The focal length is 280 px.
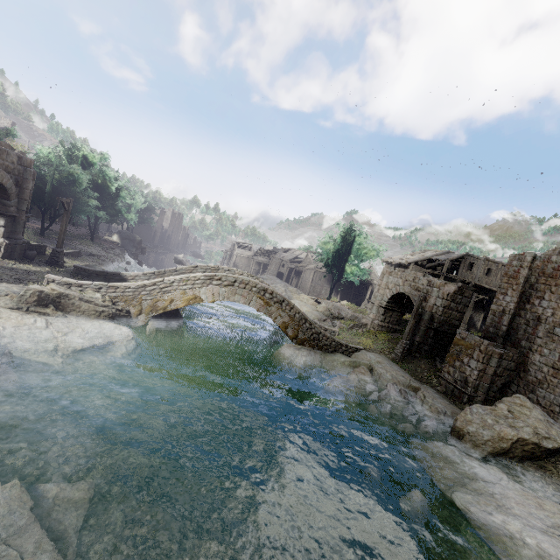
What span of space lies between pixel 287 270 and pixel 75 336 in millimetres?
48787

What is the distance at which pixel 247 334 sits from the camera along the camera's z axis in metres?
22.8

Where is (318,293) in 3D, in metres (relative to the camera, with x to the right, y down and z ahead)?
(7.01, 2.50, 51.59)

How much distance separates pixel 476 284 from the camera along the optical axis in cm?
3066

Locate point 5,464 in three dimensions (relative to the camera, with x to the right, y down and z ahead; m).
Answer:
(-6.79, 4.56, 6.93)

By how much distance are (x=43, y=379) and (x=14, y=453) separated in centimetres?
347

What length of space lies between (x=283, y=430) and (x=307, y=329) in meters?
8.50

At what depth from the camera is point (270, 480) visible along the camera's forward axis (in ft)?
29.6

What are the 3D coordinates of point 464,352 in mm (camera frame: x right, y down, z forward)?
(10731, 4206, 16312)

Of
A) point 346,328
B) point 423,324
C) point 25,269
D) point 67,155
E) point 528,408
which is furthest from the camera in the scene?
point 67,155

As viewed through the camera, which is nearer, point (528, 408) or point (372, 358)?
point (528, 408)

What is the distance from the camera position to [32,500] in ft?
19.8

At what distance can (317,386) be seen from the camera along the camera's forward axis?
639 inches

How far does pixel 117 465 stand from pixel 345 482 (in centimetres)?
723

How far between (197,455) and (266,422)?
3496 millimetres

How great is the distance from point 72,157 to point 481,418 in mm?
51033

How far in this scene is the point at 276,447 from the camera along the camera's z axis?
34.8 ft

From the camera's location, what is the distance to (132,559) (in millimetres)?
5941

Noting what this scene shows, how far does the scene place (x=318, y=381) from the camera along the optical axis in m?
17.0

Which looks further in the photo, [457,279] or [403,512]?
[457,279]

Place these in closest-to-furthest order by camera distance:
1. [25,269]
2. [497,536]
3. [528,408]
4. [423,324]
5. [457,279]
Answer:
[497,536]
[528,408]
[25,269]
[423,324]
[457,279]

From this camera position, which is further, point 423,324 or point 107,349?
point 423,324

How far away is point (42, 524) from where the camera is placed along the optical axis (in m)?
5.68
